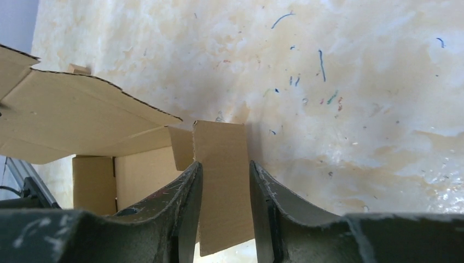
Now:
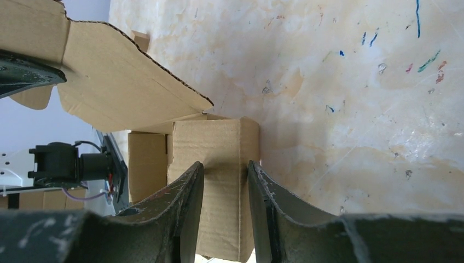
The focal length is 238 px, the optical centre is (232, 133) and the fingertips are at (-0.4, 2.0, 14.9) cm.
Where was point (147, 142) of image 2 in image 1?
[93, 166]
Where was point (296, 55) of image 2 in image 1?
[242, 91]
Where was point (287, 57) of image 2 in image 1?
[235, 92]
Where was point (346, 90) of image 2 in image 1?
[282, 118]
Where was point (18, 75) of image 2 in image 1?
out of view
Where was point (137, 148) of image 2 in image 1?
[83, 172]
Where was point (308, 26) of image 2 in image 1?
[250, 69]
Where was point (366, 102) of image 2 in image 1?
[298, 126]
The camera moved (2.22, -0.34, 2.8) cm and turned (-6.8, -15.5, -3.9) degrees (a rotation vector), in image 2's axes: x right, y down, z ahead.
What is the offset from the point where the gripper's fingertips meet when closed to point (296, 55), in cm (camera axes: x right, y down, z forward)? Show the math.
Same point in image 1: (242, 91)
Lens distortion: small
With the camera's turn undone = (242, 91) rotated by (6.8, 15.5, 3.9) degrees = (314, 61)
Parallax in x = 314 - 296 = 18 px
Pixels from centre = 314 - 232 = 82 px
Depth = (focal length × move right - pixels from centre × move ahead) / parallax = (238 × 2.22 - 82 × 2.8) / 18 = (528.36 - 229.6) / 18 = 298.76 / 18 = 16.6 cm
Right of the camera = (x - centre x) × depth / focal length = (296 - 232) × 16.6 / 238 = 4.5 cm
Down from the camera = (y - centre y) × depth / focal length = (55 - 133) × 16.6 / 238 = -5.4 cm
From the fingertips = (right, down, depth) - fingertips = (4.5, -5.4, 16.6) - (-0.4, 2.0, 14.9) = (4.9, -7.4, 1.7) cm
Between the fingers? no
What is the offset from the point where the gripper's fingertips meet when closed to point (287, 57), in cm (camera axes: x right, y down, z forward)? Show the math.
Same point in image 1: (235, 92)
Lens distortion: small
With the camera's turn undone = (235, 92) rotated by (6.8, 15.5, 3.9) degrees = (306, 62)
Parallax in x = 306 - 287 = 19 px
Pixels from centre = 306 - 232 = 74 px
Depth = (focal length × move right - pixels from centre × move ahead) / parallax = (238 × 2.22 - 74 × 2.8) / 19 = (528.36 - 207.2) / 19 = 321.16 / 19 = 16.9 cm
Right of the camera = (x - centre x) × depth / focal length = (287 - 232) × 16.9 / 238 = 3.9 cm
Down from the camera = (y - centre y) × depth / focal length = (57 - 133) × 16.9 / 238 = -5.4 cm
From the fingertips = (right, down, depth) - fingertips = (3.9, -5.4, 16.9) - (-0.4, 2.0, 14.9) = (4.3, -7.4, 2.0) cm
Between the fingers? no
